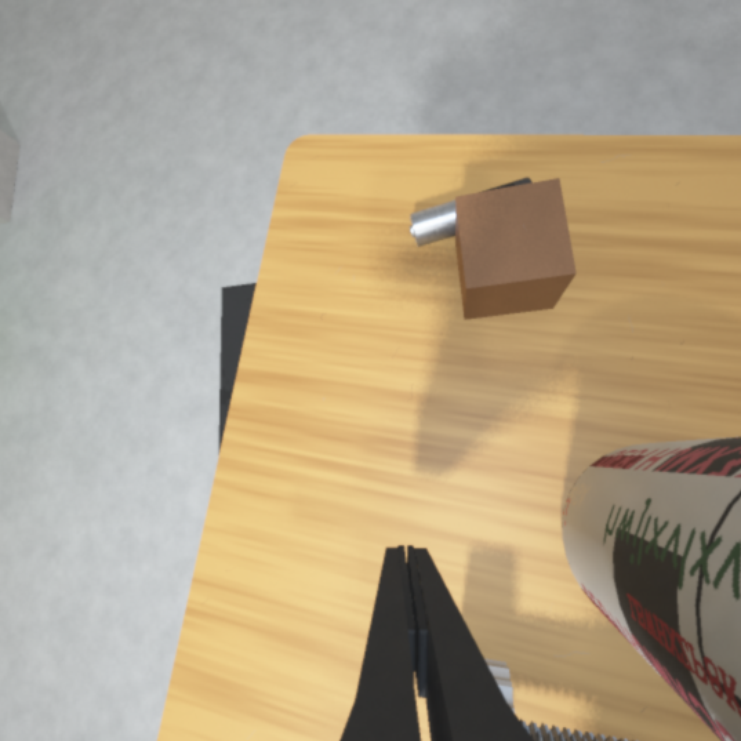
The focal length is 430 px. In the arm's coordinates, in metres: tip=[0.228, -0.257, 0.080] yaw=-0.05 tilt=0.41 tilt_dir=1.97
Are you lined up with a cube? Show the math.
Cube: pixel (512, 249)
Where the gripper would land: (416, 545)
Offset right in the picture ≈ 0.038 m
Offset up in the picture ≈ 0.104 m
Picture right, in the arm's axes = (cos(yaw), sin(yaw)) = (cos(-0.05), sin(-0.05)) = (0.999, -0.050)
Picture up, in the arm's axes = (-sin(yaw), cos(yaw)) = (0.050, 0.999)
Move = offset right · picture right + offset up · picture up = 0.038 · (0.999, -0.050) + 0.104 · (0.050, 0.999) = (0.043, 0.102) m
Goal = tip + move = (0.228, -0.257) + (0.043, 0.102) = (0.271, -0.155) m
Distance to move = √(0.043² + 0.102²) = 0.111 m
Lined up (within 0.02 m)? 0.111 ≥ 0.02, so no
